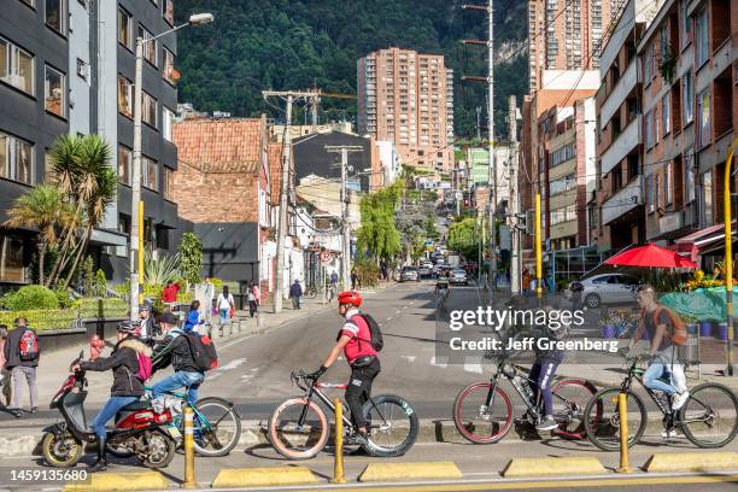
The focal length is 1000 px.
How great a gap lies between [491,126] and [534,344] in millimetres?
32178

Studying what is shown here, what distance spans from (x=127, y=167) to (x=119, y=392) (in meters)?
32.3

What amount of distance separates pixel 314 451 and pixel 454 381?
8835 millimetres

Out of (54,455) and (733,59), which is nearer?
(54,455)

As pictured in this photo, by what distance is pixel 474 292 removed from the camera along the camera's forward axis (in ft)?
214

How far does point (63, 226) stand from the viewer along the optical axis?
101ft

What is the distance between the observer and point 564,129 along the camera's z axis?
79812 millimetres

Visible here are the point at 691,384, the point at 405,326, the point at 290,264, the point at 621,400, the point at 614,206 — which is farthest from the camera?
the point at 290,264

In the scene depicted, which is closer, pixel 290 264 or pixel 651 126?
pixel 651 126

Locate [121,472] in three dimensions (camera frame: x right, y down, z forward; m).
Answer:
(-2.75, 2.51, 11.15)

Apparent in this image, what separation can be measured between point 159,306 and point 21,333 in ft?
58.0

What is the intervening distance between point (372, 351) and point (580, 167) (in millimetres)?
66222

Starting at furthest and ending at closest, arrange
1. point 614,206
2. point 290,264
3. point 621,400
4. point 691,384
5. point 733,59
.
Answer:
point 290,264
point 614,206
point 733,59
point 691,384
point 621,400

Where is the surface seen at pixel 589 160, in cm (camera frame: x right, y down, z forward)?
(1656, -640, 7550)

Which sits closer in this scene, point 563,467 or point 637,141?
point 563,467

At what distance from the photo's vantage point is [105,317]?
3102 centimetres

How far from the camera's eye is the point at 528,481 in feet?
33.6

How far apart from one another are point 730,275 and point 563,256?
4779 cm

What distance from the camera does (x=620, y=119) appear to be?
2144 inches

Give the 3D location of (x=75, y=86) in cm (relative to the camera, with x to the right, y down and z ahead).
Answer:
(-1076, -586, 3678)

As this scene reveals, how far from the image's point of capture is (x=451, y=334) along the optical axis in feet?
51.8

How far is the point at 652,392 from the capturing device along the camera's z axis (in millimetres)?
12391

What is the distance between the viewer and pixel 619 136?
173ft
